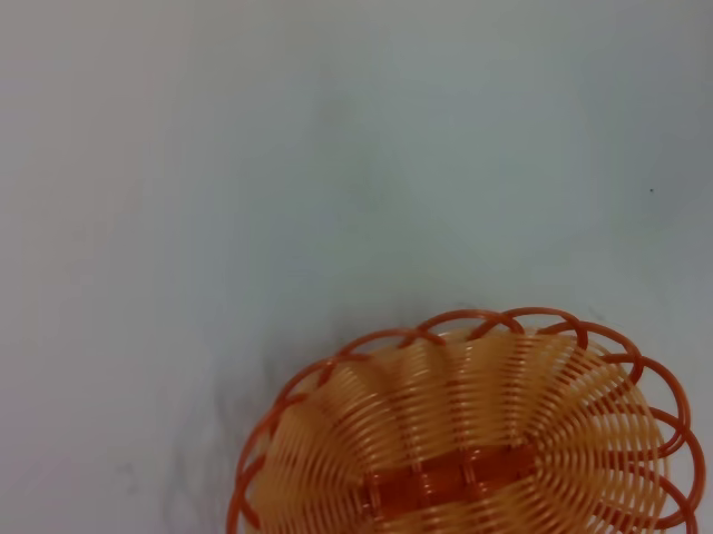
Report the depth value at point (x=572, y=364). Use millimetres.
Maybe 270 mm.
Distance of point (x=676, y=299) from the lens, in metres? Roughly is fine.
Roughly 0.28 m from the viewpoint.
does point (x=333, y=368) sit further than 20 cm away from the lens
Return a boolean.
True
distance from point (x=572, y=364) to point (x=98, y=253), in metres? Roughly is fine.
Roughly 0.20 m in a straight line.
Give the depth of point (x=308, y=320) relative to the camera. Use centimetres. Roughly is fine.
The depth is 28 cm.
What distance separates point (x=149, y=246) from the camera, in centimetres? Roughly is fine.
Roughly 28 cm from the viewpoint.
